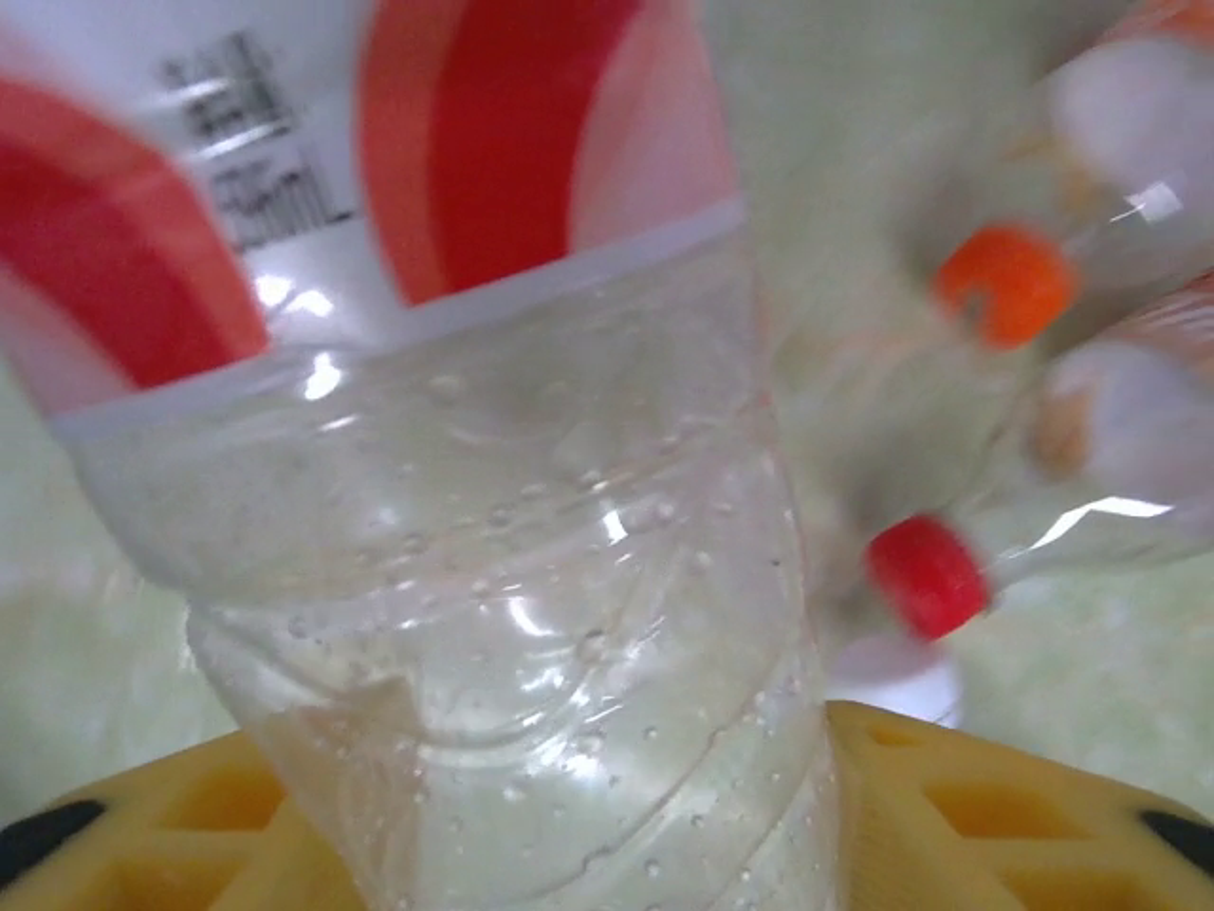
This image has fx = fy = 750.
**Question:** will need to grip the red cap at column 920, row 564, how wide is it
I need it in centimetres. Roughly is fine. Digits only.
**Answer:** 2

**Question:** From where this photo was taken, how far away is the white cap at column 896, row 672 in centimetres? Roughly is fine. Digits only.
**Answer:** 18

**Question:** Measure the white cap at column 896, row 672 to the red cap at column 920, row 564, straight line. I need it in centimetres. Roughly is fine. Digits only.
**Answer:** 3

